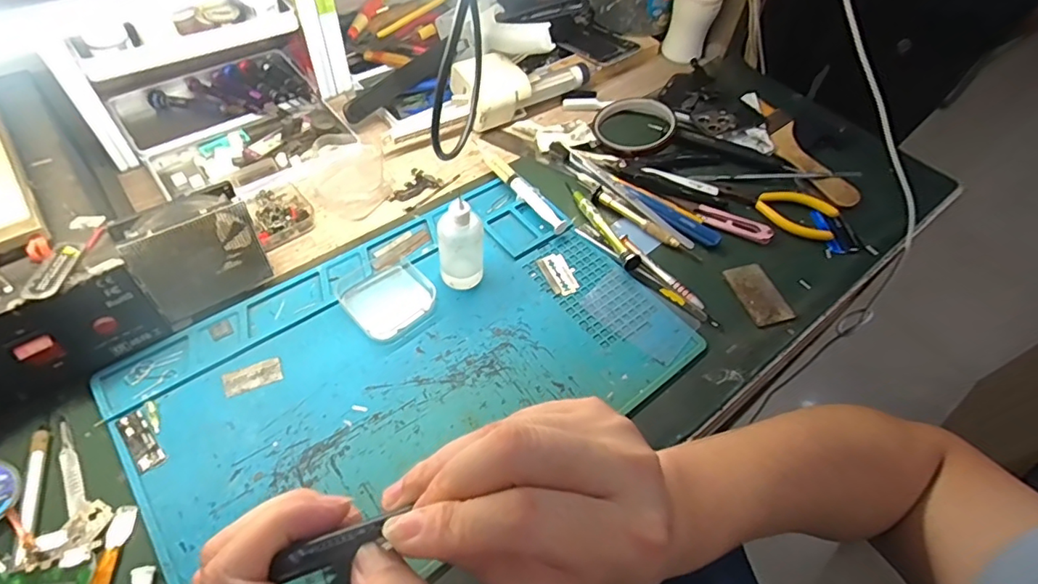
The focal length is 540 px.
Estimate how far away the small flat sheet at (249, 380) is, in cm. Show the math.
Endpoints: (222, 386), (282, 366)
Physical size ≈ 4.5 cm
Size in pixels = √((282 − 222)² + (386 − 366)²) = 63 px
Depth = focal length × physical size ÷ size in pixels = 540 × 4.5 ÷ 63 = 38.6 cm
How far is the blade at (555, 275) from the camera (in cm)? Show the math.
Endpoints: (548, 255), (571, 294)
Physical size ≈ 3.9 cm
Size in pixels = √((571 − 548)² + (294 − 255)²) = 45 px
Depth = focal length × physical size ÷ size in pixels = 540 × 3.9 ÷ 45 = 46.8 cm
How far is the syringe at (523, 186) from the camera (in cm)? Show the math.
Endpoints: (479, 149), (565, 229)
Physical size ≈ 11.1 cm
Size in pixels = √((565 − 479)² + (229 − 149)²) = 117 px
Depth = focal length × physical size ÷ size in pixels = 540 × 11.1 ÷ 117 = 51.2 cm
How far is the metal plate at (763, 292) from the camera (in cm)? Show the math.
Endpoints: (737, 266), (777, 324)
Physical size ≈ 5.9 cm
Size in pixels = √((777 − 737)² + (324 − 266)²) = 70 px
Depth = focal length × physical size ÷ size in pixels = 540 × 5.9 ÷ 70 = 45.5 cm
